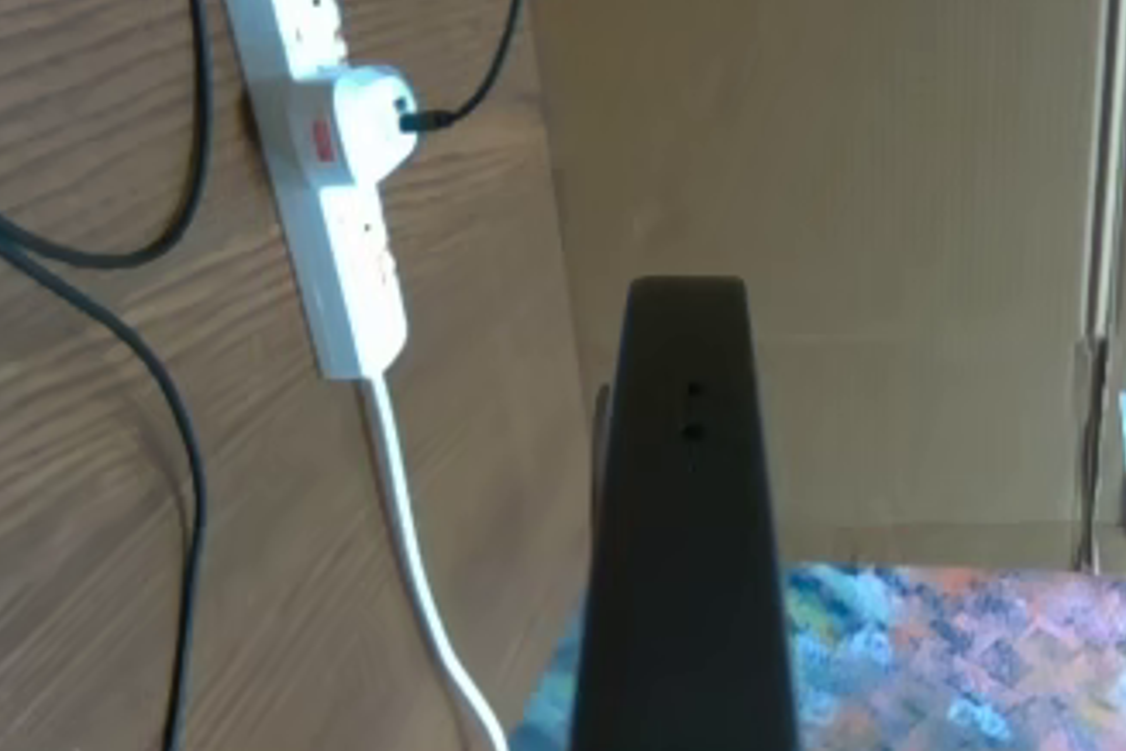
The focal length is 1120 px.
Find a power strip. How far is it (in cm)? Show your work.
Location: (332, 105)
Endpoints: (268, 172), (415, 135)
Apparent span = √((415 - 268)² + (172 - 135)²) = 152 px
Actual span ≈ 7.0 cm
Distance from the camera = focal length × actual span / apparent span = 1120 × 7.0 / 152 = 51.6 cm
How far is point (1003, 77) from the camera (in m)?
0.840
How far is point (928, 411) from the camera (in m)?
0.963
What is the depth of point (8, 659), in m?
0.376
